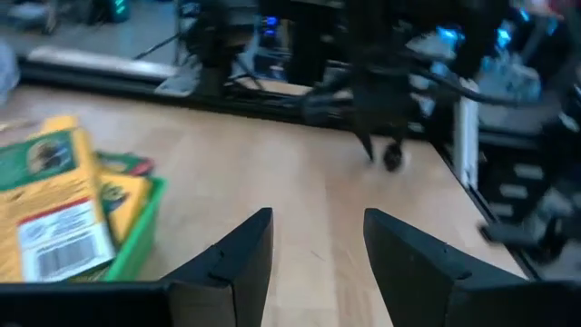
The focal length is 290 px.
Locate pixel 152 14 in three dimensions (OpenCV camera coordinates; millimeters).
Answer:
(-2256, -2441, 4667)

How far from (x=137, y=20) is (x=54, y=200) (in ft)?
16.618

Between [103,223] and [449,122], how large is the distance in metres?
0.459

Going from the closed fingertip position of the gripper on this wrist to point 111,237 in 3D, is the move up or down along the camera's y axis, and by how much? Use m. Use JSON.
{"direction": "down", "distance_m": 0.024}

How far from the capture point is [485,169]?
49.9 cm

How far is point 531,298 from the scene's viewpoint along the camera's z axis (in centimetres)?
4.1

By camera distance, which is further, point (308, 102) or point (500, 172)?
point (500, 172)

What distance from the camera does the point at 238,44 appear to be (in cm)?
42.2

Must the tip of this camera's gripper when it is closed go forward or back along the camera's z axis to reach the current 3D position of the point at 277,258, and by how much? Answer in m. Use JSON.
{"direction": "forward", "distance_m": 0.139}

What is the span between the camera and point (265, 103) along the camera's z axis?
458 mm

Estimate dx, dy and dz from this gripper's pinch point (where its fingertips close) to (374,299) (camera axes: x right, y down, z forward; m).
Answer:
(0.054, 0.085, 0.120)

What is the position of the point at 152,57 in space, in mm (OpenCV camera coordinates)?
(-1500, -1166, 3132)

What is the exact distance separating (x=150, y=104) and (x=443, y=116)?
451 mm

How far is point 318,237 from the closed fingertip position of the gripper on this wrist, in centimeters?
17.2

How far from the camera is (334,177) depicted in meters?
0.359

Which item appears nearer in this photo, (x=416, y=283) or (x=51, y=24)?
(x=416, y=283)

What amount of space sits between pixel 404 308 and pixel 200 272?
5.4 cm

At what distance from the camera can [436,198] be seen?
35.4cm

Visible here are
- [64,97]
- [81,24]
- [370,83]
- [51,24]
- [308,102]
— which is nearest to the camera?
[370,83]

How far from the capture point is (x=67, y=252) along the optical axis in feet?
0.540

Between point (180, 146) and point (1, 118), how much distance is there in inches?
8.73

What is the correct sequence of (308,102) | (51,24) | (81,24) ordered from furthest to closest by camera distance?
1. (81,24)
2. (51,24)
3. (308,102)

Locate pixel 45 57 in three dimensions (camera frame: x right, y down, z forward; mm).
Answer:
(-437, -192, 514)

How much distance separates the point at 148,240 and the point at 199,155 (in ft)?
0.504

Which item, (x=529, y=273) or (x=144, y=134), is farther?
(x=144, y=134)

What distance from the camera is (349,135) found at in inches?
17.89

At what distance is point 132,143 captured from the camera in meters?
0.357
